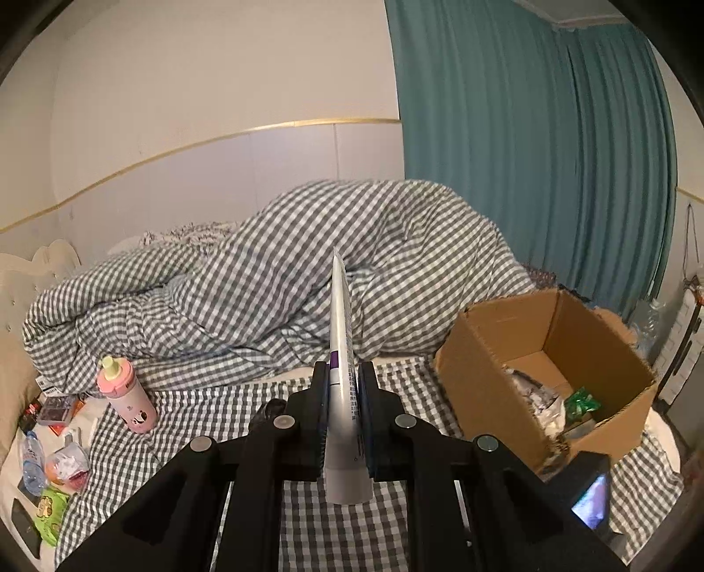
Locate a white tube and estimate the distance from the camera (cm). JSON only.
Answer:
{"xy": [340, 334], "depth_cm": 14.0}

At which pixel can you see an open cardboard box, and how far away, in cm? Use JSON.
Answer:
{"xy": [479, 387], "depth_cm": 30.4}

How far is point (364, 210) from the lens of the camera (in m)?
0.465

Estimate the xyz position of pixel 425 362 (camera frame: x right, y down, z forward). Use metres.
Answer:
(0.160, 0.117, 0.492)

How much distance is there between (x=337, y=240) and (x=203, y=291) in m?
0.247

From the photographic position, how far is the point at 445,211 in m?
0.544

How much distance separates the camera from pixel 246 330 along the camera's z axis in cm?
47.3

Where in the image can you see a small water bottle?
(32, 457)

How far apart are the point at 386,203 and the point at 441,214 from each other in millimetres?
145

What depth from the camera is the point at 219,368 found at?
48.4 centimetres

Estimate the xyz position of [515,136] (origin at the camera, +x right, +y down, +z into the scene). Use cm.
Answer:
(110.2, -104.6, 122.0)

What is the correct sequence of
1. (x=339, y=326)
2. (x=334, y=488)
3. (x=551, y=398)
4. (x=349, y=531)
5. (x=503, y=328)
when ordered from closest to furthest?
(x=334, y=488), (x=339, y=326), (x=349, y=531), (x=551, y=398), (x=503, y=328)

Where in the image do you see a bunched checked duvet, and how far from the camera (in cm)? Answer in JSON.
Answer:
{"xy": [285, 273], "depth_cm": 43.9}

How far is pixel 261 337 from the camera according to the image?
19.46 inches

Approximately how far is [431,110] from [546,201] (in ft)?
3.629

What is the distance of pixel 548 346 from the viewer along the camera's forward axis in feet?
1.418

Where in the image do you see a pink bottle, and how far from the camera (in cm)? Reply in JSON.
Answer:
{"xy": [125, 396], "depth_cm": 34.4}

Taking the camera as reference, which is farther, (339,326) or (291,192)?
(291,192)

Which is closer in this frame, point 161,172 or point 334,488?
point 334,488

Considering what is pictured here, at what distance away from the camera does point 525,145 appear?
125.1 centimetres

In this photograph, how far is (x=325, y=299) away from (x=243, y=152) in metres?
0.989

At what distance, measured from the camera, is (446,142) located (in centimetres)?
120.9
